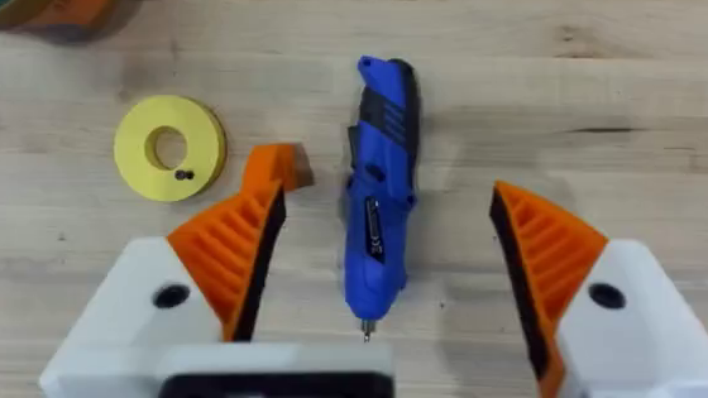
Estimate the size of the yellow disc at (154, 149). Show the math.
Actual span ≈ 9.2 cm
Edge pixels: (114, 149), (224, 149)
Apparent span = 224 - 114 = 110 px
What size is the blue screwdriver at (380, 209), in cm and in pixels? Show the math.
Actual span ≈ 19.8 cm
Edge pixels: (376, 321), (386, 61)
Apparent span = sqrt((386 - 376)^2 + (321 - 61)^2) = 260 px
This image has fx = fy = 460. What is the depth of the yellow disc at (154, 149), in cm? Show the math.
Distance from the camera = focal length * actual span / apparent span = 460 * 9.2 / 110 = 38.5 cm
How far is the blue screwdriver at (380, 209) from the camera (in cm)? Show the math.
Distance from the camera = focal length * actual span / apparent span = 460 * 19.8 / 260 = 35.0 cm
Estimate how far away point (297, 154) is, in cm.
39.0
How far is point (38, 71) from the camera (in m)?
0.399
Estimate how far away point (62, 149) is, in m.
0.401
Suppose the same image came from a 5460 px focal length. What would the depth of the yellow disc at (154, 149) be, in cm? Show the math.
Distance from the camera = focal length * actual span / apparent span = 5460 * 9.2 / 110 = 456.7 cm
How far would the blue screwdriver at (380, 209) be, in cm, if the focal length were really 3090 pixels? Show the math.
Distance from the camera = focal length * actual span / apparent span = 3090 * 19.8 / 260 = 235.3 cm
